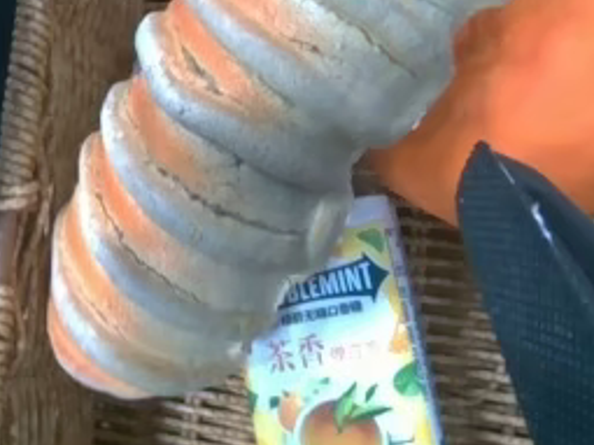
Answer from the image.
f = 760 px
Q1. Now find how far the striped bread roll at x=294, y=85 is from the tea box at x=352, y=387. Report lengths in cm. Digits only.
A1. 7.7

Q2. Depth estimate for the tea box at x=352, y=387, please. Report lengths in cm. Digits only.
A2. 17.5

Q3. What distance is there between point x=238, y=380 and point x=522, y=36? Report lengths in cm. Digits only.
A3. 12.8

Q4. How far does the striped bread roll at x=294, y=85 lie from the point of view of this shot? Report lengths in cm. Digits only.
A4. 12.9

